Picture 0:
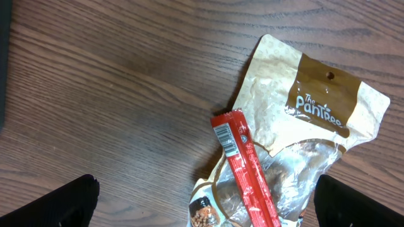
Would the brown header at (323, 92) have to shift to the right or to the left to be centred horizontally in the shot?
left

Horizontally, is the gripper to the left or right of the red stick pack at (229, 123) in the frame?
left

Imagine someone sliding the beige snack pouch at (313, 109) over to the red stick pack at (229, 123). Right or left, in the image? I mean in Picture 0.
left

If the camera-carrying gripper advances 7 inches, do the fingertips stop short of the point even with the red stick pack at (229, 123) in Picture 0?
no

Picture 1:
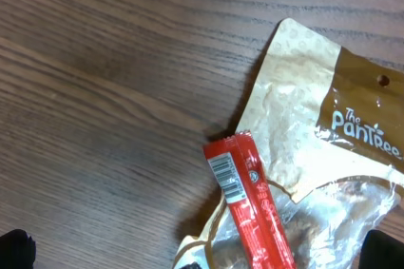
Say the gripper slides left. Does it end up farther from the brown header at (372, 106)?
yes

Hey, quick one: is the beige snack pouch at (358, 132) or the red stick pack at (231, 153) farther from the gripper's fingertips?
the beige snack pouch

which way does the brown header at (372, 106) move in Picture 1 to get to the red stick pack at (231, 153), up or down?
down

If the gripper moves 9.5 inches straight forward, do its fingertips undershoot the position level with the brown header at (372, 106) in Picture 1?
no

